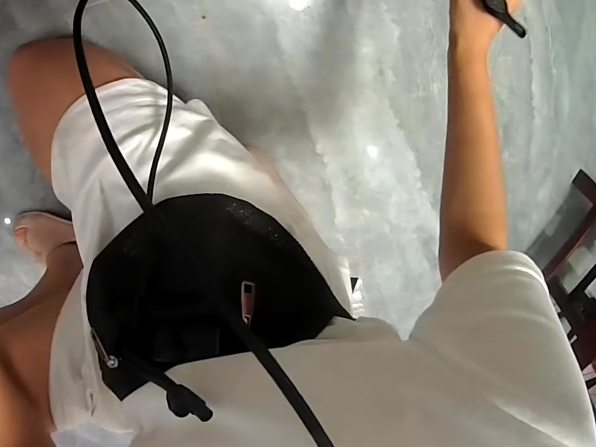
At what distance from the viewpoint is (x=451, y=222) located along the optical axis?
369 mm

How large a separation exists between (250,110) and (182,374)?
0.439 meters

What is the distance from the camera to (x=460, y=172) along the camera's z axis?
14.11 inches

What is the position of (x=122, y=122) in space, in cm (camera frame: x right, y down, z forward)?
(-16.7, -9.7, 34.4)

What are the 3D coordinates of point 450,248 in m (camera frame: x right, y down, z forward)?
(0.153, 0.026, 0.374)

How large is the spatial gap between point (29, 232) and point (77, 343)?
1.140 ft

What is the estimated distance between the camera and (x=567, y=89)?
0.699 metres

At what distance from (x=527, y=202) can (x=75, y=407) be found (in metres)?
1.021

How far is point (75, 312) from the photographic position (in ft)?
1.272

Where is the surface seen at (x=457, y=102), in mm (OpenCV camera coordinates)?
(159, -115, 352)

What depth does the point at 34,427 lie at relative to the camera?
29.8cm

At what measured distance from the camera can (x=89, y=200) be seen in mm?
343

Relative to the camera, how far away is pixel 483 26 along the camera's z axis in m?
0.314

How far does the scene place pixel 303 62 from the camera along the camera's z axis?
0.557m

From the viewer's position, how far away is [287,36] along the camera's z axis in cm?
52.3

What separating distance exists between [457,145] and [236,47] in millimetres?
337
